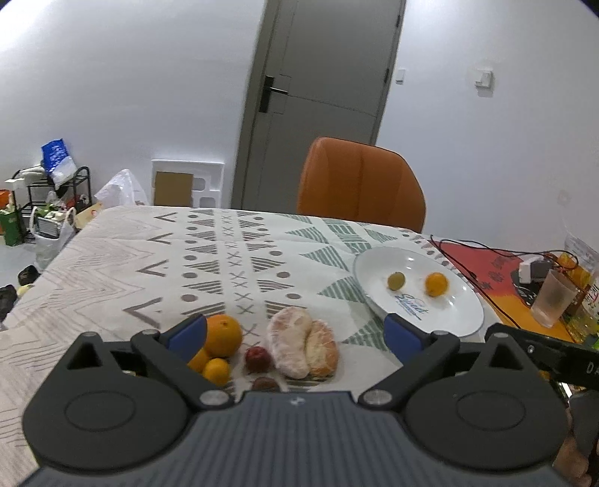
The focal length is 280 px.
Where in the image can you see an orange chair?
(360, 184)

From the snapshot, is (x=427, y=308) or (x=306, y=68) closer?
(x=427, y=308)

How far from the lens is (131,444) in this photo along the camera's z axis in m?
0.038

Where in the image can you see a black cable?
(473, 275)

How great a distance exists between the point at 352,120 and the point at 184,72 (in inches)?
42.49

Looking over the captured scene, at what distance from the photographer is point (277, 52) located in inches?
52.23

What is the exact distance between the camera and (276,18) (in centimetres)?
120.8

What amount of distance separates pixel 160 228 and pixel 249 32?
1457 millimetres

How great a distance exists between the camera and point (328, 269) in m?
0.406

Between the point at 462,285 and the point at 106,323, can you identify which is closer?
the point at 106,323

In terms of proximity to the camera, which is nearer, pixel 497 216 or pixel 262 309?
pixel 262 309

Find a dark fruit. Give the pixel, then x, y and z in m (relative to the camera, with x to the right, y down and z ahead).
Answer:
(265, 383), at (-0.025, 0.107, 0.205)

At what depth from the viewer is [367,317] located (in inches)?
12.91

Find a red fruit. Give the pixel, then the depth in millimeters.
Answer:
[258, 358], 232 millimeters

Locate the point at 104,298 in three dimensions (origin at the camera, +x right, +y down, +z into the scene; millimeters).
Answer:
(-217, 54, 257)

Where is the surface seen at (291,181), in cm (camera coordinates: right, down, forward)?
(-3.4, -44.1, 174.9)

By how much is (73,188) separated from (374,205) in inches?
64.10

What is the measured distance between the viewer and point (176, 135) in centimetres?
144.8

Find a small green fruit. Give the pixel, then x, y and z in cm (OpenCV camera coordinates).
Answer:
(395, 281), at (14.4, 4.6, 38.6)

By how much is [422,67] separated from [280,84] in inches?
33.15

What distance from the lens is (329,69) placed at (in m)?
1.436

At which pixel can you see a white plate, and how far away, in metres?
(450,317), 0.351 metres

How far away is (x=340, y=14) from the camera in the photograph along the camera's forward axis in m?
1.250
